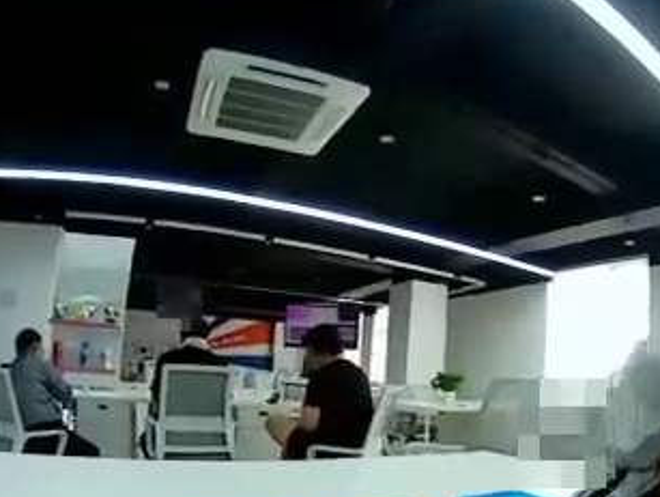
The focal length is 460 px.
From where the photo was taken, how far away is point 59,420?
226.4cm

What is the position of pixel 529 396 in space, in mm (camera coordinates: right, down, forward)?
(752, 550, 1528)

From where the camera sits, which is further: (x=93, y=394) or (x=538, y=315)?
(x=538, y=315)

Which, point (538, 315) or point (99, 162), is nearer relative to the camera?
point (99, 162)

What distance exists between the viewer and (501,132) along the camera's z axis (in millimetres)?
3044

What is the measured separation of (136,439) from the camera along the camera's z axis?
274.2 centimetres

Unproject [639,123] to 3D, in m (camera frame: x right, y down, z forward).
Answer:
(2.023, -1.006, 2.552)

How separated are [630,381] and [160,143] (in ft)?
11.754

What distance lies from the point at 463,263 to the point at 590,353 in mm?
1914

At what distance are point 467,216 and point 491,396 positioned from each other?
2.964 meters

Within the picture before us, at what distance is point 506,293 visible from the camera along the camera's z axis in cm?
559.5

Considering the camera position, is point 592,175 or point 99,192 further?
point 99,192

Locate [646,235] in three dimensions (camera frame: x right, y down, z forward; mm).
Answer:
(3328, -314, 4059)

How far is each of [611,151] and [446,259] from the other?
274.8 cm

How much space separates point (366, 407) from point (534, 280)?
3.877 m

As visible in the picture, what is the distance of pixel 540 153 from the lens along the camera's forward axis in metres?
3.214

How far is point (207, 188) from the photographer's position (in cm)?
393.3

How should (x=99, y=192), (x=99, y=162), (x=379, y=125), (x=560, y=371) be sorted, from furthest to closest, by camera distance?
(x=560, y=371)
(x=99, y=192)
(x=99, y=162)
(x=379, y=125)

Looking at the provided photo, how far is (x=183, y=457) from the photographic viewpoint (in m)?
2.354

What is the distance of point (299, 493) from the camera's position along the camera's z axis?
0.770 m

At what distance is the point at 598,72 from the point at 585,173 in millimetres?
1314

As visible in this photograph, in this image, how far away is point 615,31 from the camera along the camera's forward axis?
162.0cm

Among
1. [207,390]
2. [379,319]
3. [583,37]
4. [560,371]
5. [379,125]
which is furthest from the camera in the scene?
[379,319]
